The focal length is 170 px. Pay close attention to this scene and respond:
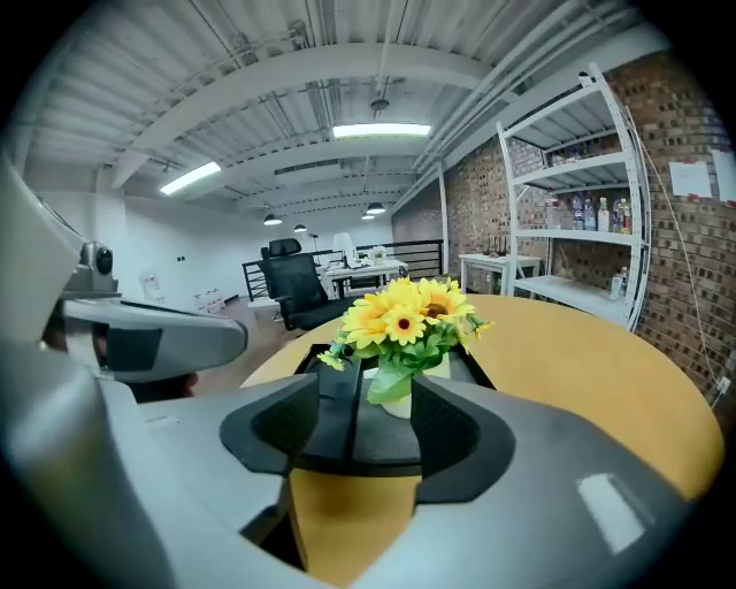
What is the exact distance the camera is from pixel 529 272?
1469mm

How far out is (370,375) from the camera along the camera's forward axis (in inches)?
11.10

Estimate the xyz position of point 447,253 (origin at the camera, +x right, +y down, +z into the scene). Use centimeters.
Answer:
(162.3, -77.8, 332.6)

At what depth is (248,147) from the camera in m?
2.093

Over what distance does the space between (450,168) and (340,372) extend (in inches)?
149.14

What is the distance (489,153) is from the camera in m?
1.713

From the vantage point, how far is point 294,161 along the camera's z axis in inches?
101.53

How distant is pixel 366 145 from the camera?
251.1 cm

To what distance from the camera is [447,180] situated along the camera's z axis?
2872mm

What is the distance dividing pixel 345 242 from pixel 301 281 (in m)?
0.573

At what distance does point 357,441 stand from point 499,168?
2.859m

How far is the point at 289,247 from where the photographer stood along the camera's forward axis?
1.654 metres

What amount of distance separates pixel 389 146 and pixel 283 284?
2.957 m

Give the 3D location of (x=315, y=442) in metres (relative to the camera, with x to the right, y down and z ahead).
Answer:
(-0.062, 0.176, 0.161)

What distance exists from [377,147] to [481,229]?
2.245 metres

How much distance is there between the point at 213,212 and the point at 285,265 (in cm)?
416.7

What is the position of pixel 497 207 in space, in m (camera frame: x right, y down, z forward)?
(1.733, -1.131, 1.888)

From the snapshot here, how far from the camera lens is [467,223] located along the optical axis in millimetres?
2618
